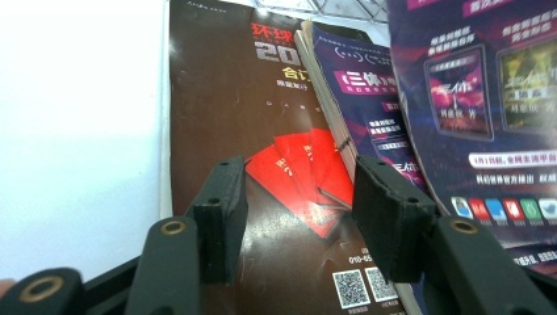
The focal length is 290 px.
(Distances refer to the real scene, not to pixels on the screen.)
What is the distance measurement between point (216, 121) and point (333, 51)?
13.2 cm

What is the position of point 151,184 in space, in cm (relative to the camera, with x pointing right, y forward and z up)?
(-6.4, 14.4, -1.4)

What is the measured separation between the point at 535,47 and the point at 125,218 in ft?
0.764

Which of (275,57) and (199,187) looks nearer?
(199,187)

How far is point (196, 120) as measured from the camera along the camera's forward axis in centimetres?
16.9

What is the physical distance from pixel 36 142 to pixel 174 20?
133mm

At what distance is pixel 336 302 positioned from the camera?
0.134 metres

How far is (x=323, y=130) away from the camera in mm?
201

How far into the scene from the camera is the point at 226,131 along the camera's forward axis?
172 millimetres

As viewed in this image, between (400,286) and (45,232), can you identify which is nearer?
(45,232)

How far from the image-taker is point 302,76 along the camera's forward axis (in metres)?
0.230

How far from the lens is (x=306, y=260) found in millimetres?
142

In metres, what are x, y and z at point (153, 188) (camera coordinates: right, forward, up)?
(-0.063, 0.143, -0.016)

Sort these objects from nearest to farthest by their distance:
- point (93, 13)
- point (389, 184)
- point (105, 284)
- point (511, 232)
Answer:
point (105, 284)
point (389, 184)
point (511, 232)
point (93, 13)

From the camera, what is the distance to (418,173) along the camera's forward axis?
0.638ft

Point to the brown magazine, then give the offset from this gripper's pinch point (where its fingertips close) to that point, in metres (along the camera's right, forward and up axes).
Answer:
(251, 131), offset (-0.026, 0.065, 0.023)

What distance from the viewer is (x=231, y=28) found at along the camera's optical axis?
0.239m
